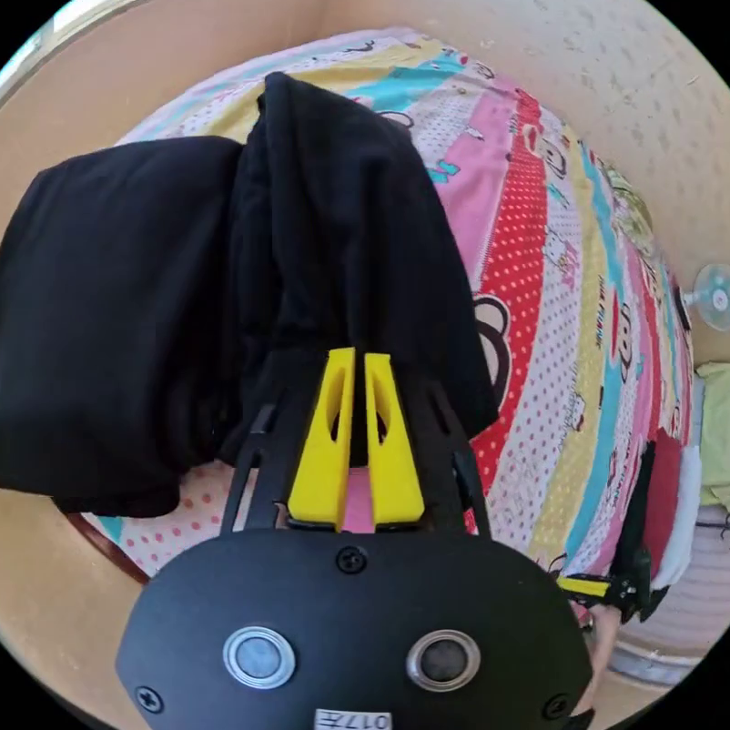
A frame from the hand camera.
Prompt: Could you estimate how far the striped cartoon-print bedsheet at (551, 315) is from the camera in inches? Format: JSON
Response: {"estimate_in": 12}

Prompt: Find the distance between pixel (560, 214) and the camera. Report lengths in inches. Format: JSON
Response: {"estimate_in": 15}

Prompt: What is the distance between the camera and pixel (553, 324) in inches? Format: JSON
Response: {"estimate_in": 12}

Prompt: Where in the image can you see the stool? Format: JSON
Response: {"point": null}

